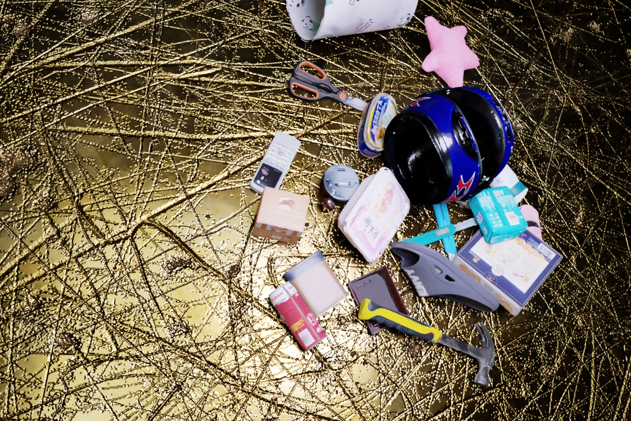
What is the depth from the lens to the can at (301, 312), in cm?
105.0
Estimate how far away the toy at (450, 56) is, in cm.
135.5
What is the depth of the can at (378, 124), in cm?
123.3
